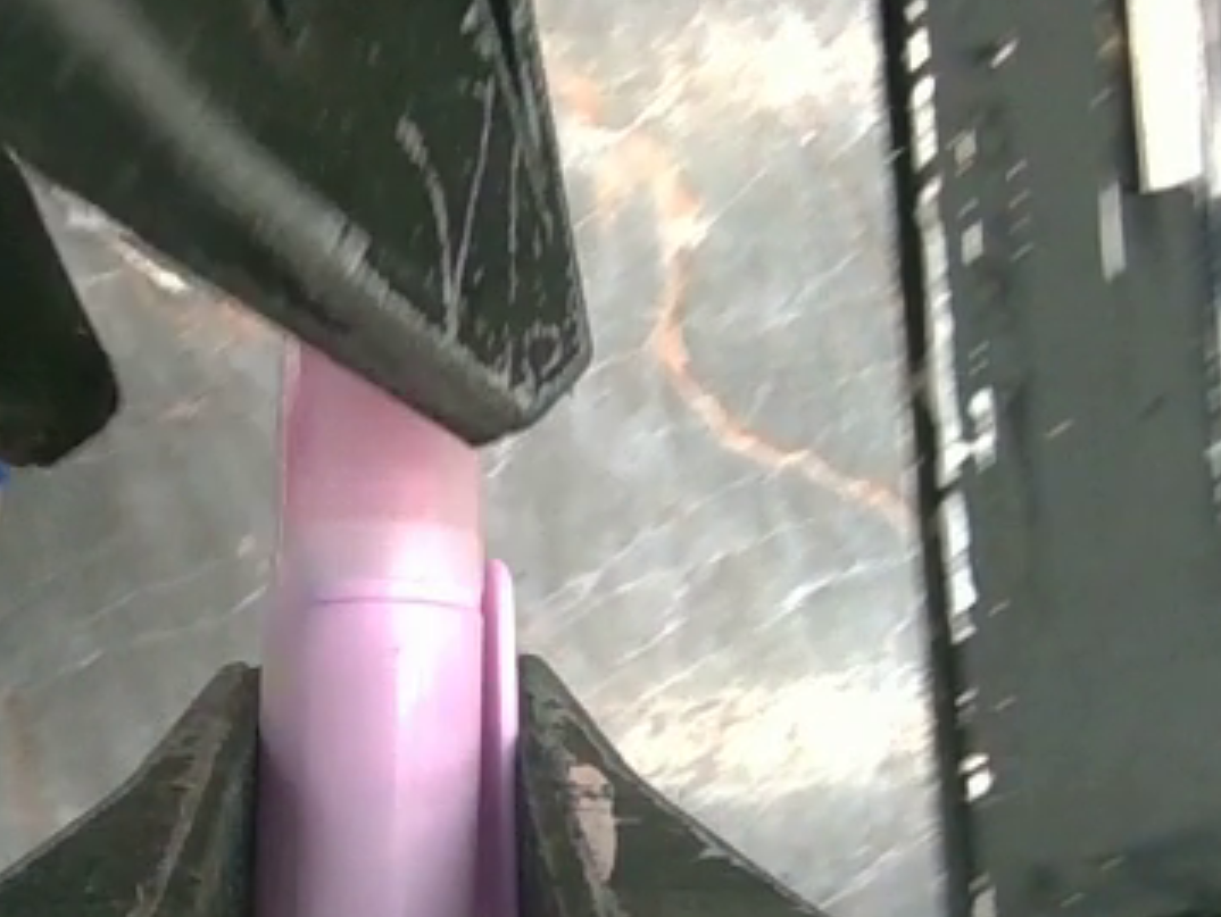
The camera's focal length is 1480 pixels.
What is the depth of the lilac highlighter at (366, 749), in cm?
11.1
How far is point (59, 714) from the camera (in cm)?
30.4
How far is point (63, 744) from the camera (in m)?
0.30
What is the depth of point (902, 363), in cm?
30.7
